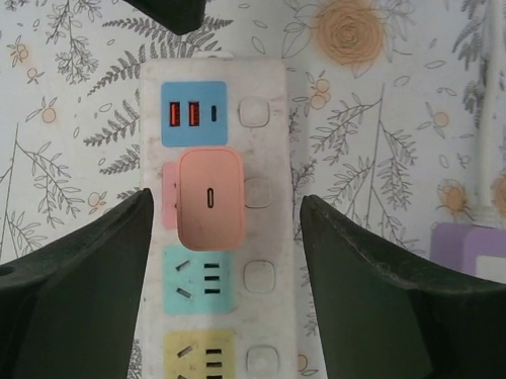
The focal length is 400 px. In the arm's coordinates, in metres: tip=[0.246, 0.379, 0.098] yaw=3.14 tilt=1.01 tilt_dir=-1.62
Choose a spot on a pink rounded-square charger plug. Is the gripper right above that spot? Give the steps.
Pink rounded-square charger plug: pixel (212, 198)
Spot straight below the gripper: (224, 202)
Error right in the picture ≈ -0.005 m
Error up in the picture ≈ 0.001 m
Picture right, in the arm's axes = (cos(yaw), sin(yaw)) = (cos(3.14), sin(3.14)) = (-1.000, 0.002)
Picture up, in the arm's axes = (-sin(yaw), cos(yaw)) = (-0.002, -1.000)
Move = error right * picture right + error up * picture up = -0.005 * (-1.000, 0.002) + 0.001 * (-0.002, -1.000) = (0.005, -0.001) m
New position = tip + move = (0.246, 0.379) + (0.005, -0.001) = (0.251, 0.378) m
Length of the move = sqrt(0.005^2 + (-0.001)^2) = 0.005 m
Lined up (within 0.02 m)? 0.005 < 0.02, so yes
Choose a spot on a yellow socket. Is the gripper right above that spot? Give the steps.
Yellow socket: pixel (198, 360)
Spot straight below the gripper: (224, 202)
Error right in the picture ≈ -0.010 m
Error up in the picture ≈ -0.077 m
Picture right, in the arm's axes = (cos(yaw), sin(yaw)) = (cos(3.14), sin(3.14)) = (-1.000, 0.002)
Picture up, in the arm's axes = (-sin(yaw), cos(yaw)) = (-0.002, -1.000)
Move = error right * picture right + error up * picture up = -0.010 * (-1.000, 0.002) + (-0.077) * (-0.002, -1.000) = (0.010, 0.077) m
New position = tip + move = (0.246, 0.379) + (0.010, 0.077) = (0.256, 0.456) m
Length of the move = sqrt(0.010^2 + 0.077^2) = 0.078 m
Lined up (within 0.02 m)? 0.078 >= 0.02, so no
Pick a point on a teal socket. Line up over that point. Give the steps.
Teal socket: pixel (198, 279)
Spot straight below the gripper: (224, 202)
Error right in the picture ≈ -0.010 m
Error up in the picture ≈ -0.038 m
Picture right, in the arm's axes = (cos(yaw), sin(yaw)) = (cos(3.14), sin(3.14)) = (-1.000, 0.002)
Picture up, in the arm's axes = (-sin(yaw), cos(yaw)) = (-0.002, -1.000)
Move = error right * picture right + error up * picture up = -0.010 * (-1.000, 0.002) + (-0.038) * (-0.002, -1.000) = (0.010, 0.038) m
New position = tip + move = (0.246, 0.379) + (0.010, 0.038) = (0.256, 0.417) m
Length of the move = sqrt(0.010^2 + 0.038^2) = 0.039 m
Lined up before moving (within 0.02 m)? 0.039 >= 0.02, so no
